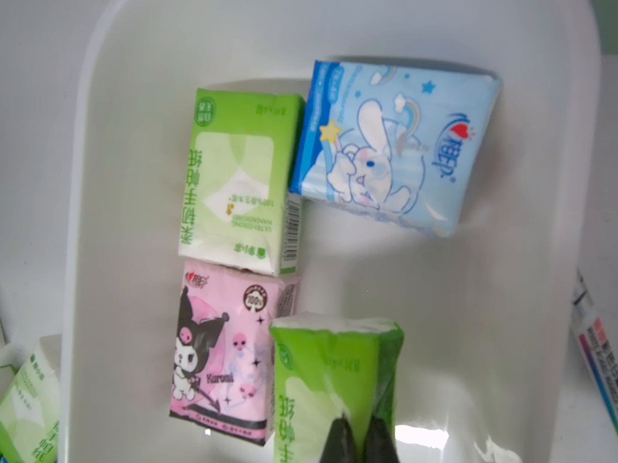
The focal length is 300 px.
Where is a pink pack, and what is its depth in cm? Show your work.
Pixel: (231, 303)
Endpoints: (215, 429), (242, 272)
Apparent size = √((242 − 215)² + (429 − 272)²) = 159 px
Real size ≈ 6.9 cm
Depth = focal length × real size / apparent size = 300 × 6.9 / 159 = 13.0 cm
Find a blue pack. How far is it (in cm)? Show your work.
Pixel: (396, 124)
Endpoints: (305, 116), (475, 158)
Apparent size = √((475 − 305)² + (158 − 116)²) = 175 px
Real size ≈ 6.8 cm
Depth = focal length × real size / apparent size = 300 × 6.8 / 175 = 11.7 cm
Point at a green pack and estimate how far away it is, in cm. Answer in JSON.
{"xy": [240, 210], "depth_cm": 13.1}
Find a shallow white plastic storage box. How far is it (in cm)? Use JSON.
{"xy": [473, 292], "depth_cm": 13.6}
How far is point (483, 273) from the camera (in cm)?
13.5
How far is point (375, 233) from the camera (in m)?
0.146
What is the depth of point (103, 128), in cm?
11.9
